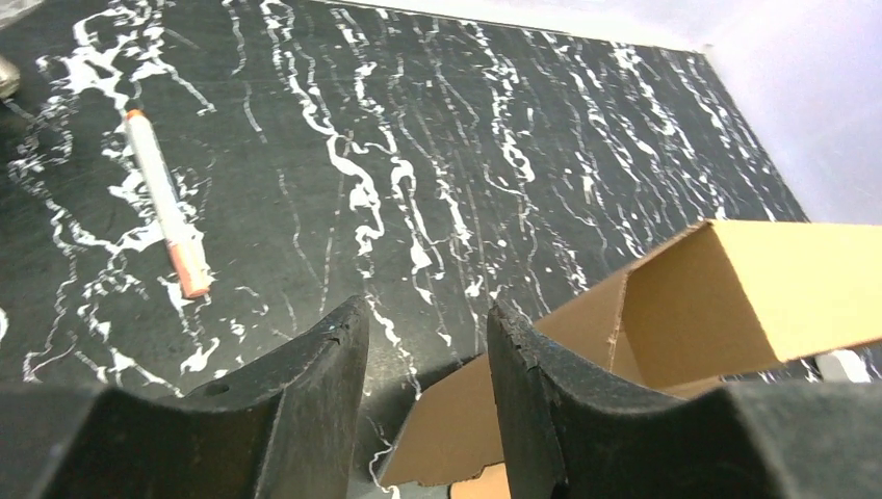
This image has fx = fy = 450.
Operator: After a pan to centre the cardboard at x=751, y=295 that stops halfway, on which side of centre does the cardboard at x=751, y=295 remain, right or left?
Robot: right
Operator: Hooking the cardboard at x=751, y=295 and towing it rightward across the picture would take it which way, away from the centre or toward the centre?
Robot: away from the centre
